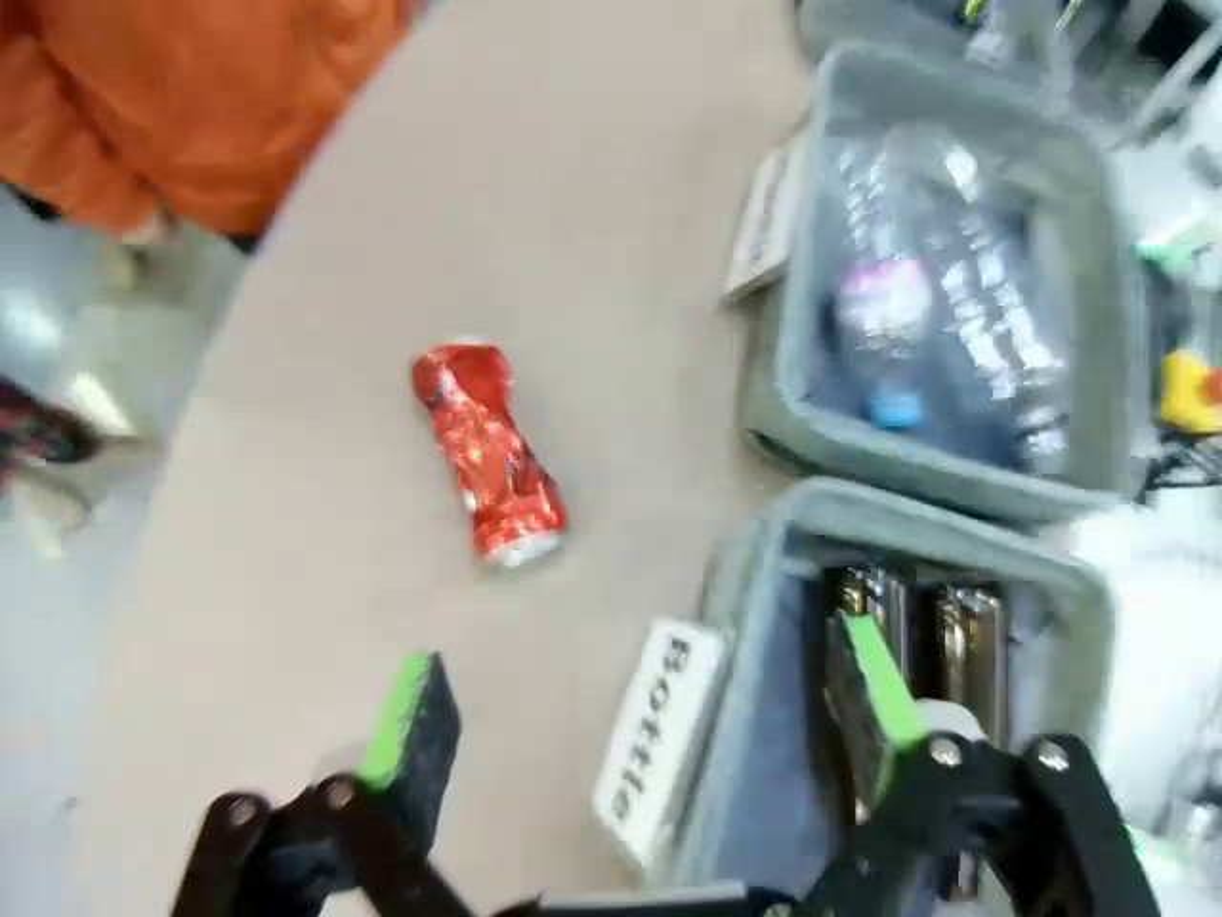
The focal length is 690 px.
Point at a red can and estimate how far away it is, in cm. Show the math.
Pixel: (464, 377)
Edges: (448, 344), (532, 558)
Size in pixels = √((532 - 448)² + (558 - 344)²) = 230 px
Physical size ≈ 12.3 cm
Distance from the camera = focal length · physical size / size in pixels = 690 · 12.3 / 230 = 36.9 cm
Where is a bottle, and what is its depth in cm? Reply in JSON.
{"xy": [884, 297], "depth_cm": 37.4}
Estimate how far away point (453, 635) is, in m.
0.371
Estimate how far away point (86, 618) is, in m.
1.168
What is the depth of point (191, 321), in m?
1.346
